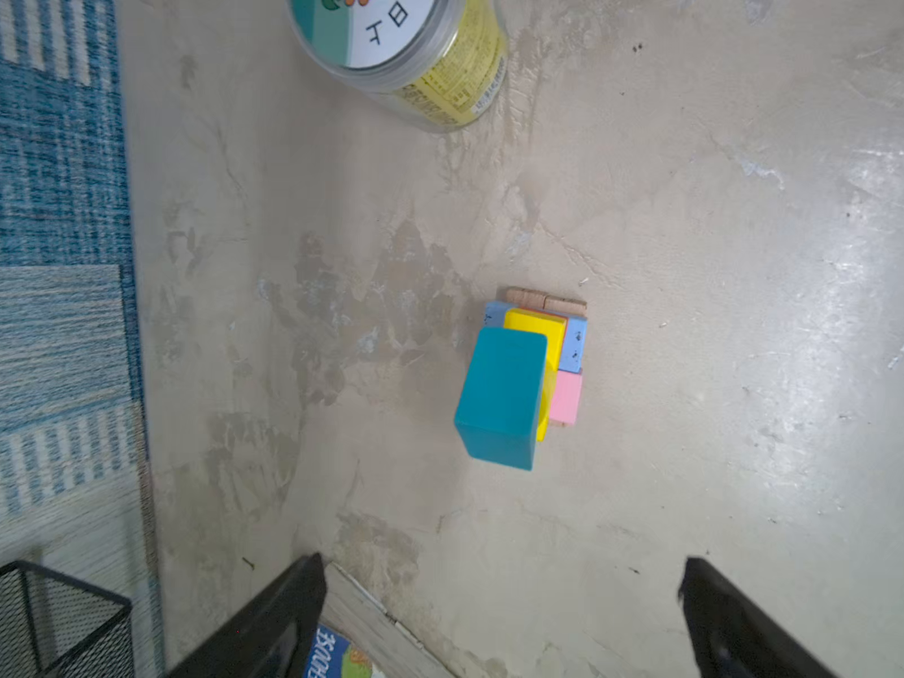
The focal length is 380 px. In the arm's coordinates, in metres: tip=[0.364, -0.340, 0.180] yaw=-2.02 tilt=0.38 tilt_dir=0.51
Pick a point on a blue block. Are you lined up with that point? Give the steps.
Blue block: at (576, 348)
Going straight down, the gripper lands at: (571, 364)
Error right in the picture ≈ 0.001 m
Error up in the picture ≈ 0.008 m
Picture right, in the arm's axes = (cos(yaw), sin(yaw)) = (cos(-2.02), sin(-2.02)) = (-0.434, -0.901)
Picture up, in the arm's axes = (-sin(yaw), cos(yaw)) = (0.901, -0.434)
Move = error right · picture right + error up · picture up = 0.001 · (-0.434, -0.901) + 0.008 · (0.901, -0.434) = (0.007, -0.004) m
New position = tip + move = (0.364, -0.340) + (0.007, -0.004) = (0.371, -0.344) m
Distance to move = √(0.007² + (-0.004)²) = 0.008 m
Lined up (within 0.02 m)? 0.008 < 0.02, so yes
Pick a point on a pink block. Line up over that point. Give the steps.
Pink block: at (565, 399)
Going straight down, the gripper lands at: (571, 364)
Error right in the picture ≈ -0.003 m
Error up in the picture ≈ -0.020 m
Picture right, in the arm's axes = (cos(yaw), sin(yaw)) = (cos(-2.02), sin(-2.02)) = (-0.434, -0.901)
Picture up, in the arm's axes = (-sin(yaw), cos(yaw)) = (0.901, -0.434)
Move = error right · picture right + error up · picture up = -0.003 · (-0.434, -0.901) + (-0.020) · (0.901, -0.434) = (-0.017, 0.011) m
New position = tip + move = (0.364, -0.340) + (-0.017, 0.011) = (0.347, -0.329) m
Distance to move = √((-0.017)² + 0.011²) = 0.02025 m
Lined up before moving (within 0.02 m)? 0.02025 ≥ 0.02, so no
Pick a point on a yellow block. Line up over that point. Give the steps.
Yellow block: at (538, 320)
Going straight down, the gripper lands at: (571, 364)
Error right in the picture ≈ -0.014 m
Error up in the picture ≈ 0.029 m
Picture right, in the arm's axes = (cos(yaw), sin(yaw)) = (cos(-2.02), sin(-2.02)) = (-0.434, -0.901)
Picture up, in the arm's axes = (-sin(yaw), cos(yaw)) = (0.901, -0.434)
Move = error right · picture right + error up · picture up = -0.014 · (-0.434, -0.901) + 0.029 · (0.901, -0.434) = (0.032, 0.000) m
New position = tip + move = (0.364, -0.340) + (0.032, 0.000) = (0.396, -0.340) m
Distance to move = √(0.032² + 0.000²) = 0.032 m
Lined up before moving (within 0.02 m)? 0.032 ≥ 0.02, so no
